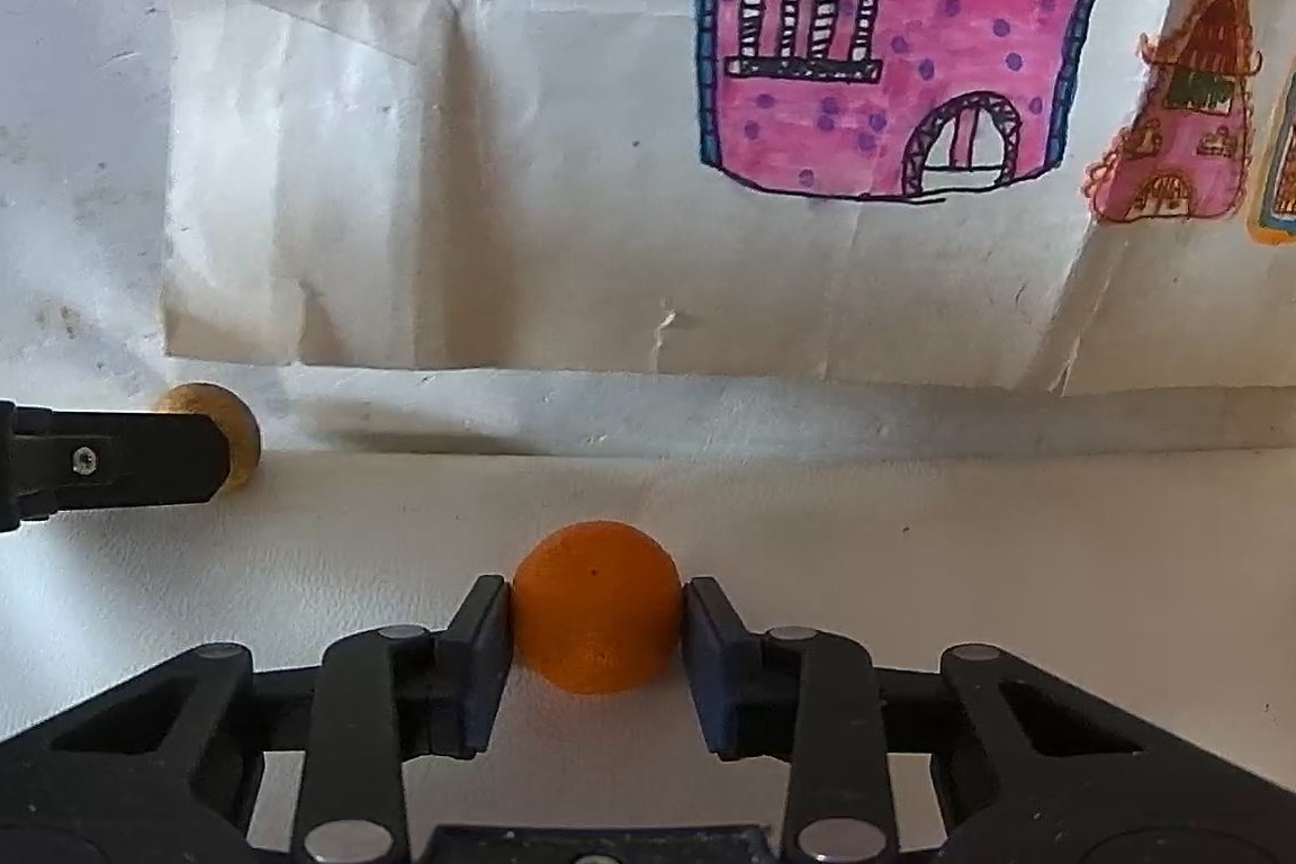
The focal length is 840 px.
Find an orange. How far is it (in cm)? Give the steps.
Pixel: (609, 645)
Edges: (591, 522), (602, 693)
Apparent span = √((602 − 591)² + (693 − 522)²) = 171 px
Physical span ≈ 2.8 cm
Depth = focal length × physical span ÷ apparent span = 840 × 2.8 ÷ 171 = 13.8 cm
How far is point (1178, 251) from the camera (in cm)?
22.5
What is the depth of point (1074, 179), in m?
0.211
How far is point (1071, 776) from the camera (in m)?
0.059
